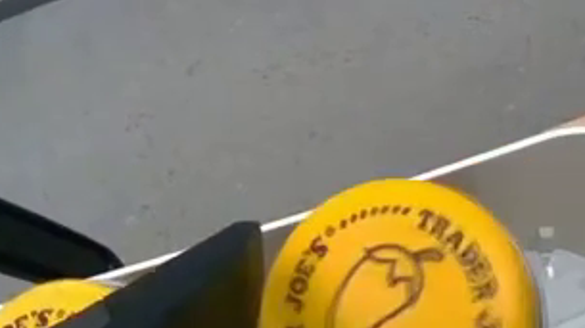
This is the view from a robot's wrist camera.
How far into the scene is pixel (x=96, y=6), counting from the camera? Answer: 1.57 m
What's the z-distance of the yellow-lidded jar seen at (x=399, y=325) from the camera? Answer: 0.10 m
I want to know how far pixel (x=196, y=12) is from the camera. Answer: 1.45 m
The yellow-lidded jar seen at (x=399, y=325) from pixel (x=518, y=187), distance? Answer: 0.07 m
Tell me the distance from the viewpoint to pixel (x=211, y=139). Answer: 1.31 m
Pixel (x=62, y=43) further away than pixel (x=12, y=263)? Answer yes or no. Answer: Yes
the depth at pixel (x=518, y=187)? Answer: 0.15 m
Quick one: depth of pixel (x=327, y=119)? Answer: 1.23 m
